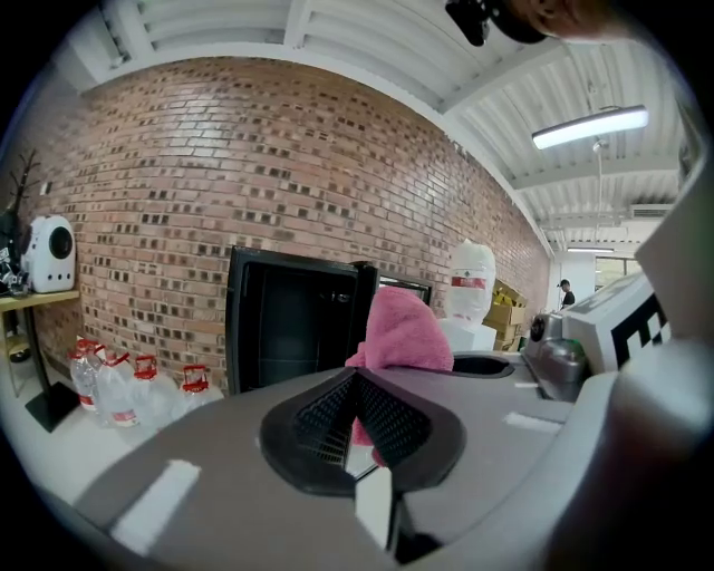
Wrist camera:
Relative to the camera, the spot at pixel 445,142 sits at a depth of 1.111 meters.
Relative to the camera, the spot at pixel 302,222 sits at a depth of 0.768 meters.
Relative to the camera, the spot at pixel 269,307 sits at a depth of 0.688 meters.
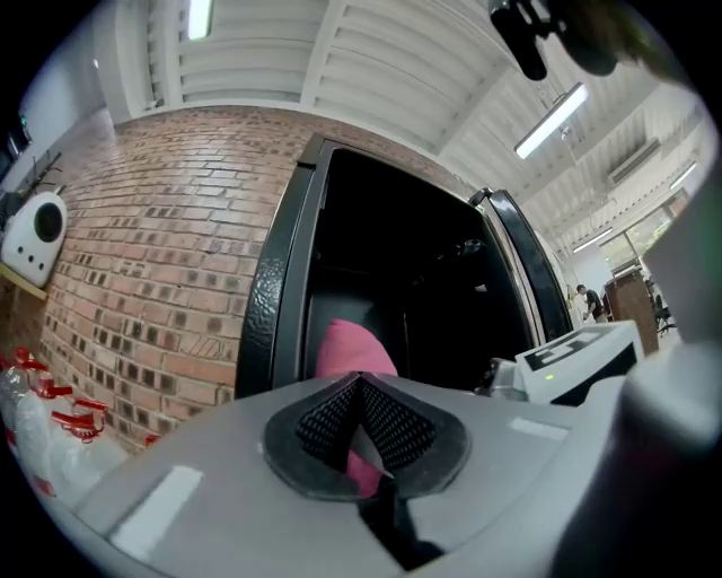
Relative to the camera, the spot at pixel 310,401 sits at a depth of 0.070 meters.
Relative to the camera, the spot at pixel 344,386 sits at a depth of 0.091 meters.
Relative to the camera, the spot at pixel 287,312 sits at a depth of 0.098 meters.
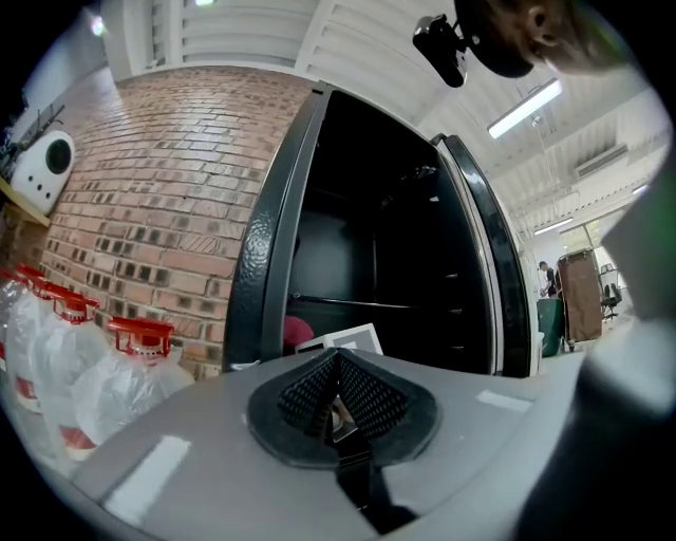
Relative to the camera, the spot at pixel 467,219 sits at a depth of 0.268 meters.
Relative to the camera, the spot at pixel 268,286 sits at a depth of 0.094 meters.
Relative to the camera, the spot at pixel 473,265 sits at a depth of 0.248 meters.
